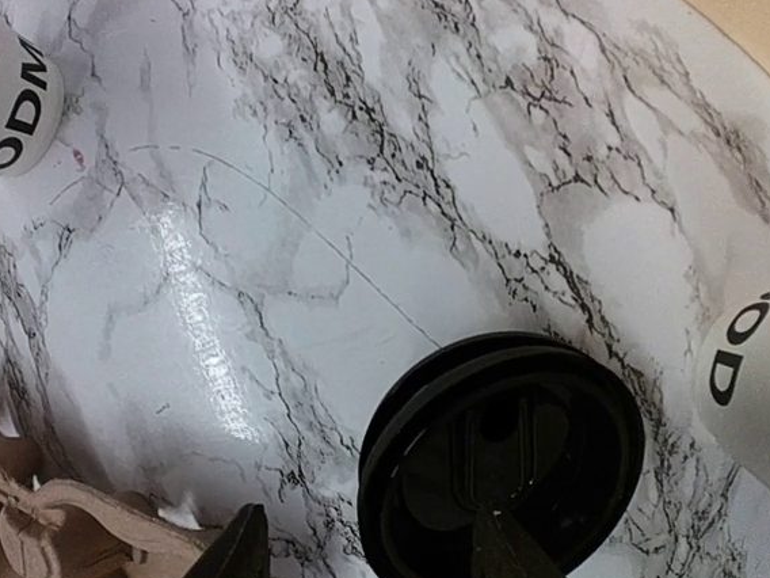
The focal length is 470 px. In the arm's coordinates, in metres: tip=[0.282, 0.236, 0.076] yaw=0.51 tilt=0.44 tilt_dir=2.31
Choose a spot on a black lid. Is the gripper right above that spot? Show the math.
Black lid: pixel (507, 421)
Going straight down, the gripper lands at: (378, 486)
Error right in the picture ≈ 0.039 m
Error up in the picture ≈ 0.008 m
Picture right, in the arm's axes = (cos(yaw), sin(yaw)) = (cos(0.51), sin(0.51)) = (0.873, 0.488)
Picture up, in the arm's axes = (-sin(yaw), cos(yaw)) = (-0.488, 0.873)
Move = error right × picture right + error up × picture up = 0.039 × (0.873, 0.488) + 0.008 × (-0.488, 0.873) = (0.030, 0.026) m
New position = tip + move = (0.282, 0.236) + (0.030, 0.026) = (0.312, 0.262) m
Length of the move = √(0.030² + 0.026²) = 0.040 m
Lined up (within 0.02 m)? 0.040 ≥ 0.02, so no
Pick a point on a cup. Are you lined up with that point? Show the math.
Cup: pixel (2, 86)
Going straight down, the gripper lands at: (378, 486)
Error right in the picture ≈ -0.140 m
Error up in the picture ≈ 0.129 m
Picture right, in the arm's axes = (cos(yaw), sin(yaw)) = (cos(0.51), sin(0.51)) = (0.873, 0.488)
Picture up, in the arm's axes = (-sin(yaw), cos(yaw)) = (-0.488, 0.873)
Move = error right × picture right + error up × picture up = -0.140 × (0.873, 0.488) + 0.129 × (-0.488, 0.873) = (-0.185, 0.044) m
New position = tip + move = (0.282, 0.236) + (-0.185, 0.044) = (0.097, 0.280) m
Length of the move = √((-0.185)² + 0.044²) = 0.190 m
Lined up (within 0.02 m)? 0.190 ≥ 0.02, so no
